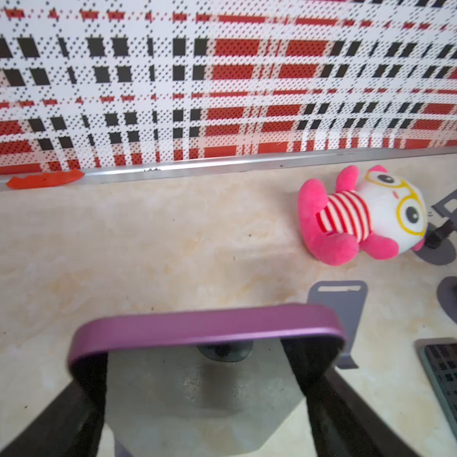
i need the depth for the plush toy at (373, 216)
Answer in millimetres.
Estimated at 352 millimetres.

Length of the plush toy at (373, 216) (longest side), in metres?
0.171 metres, roughly.

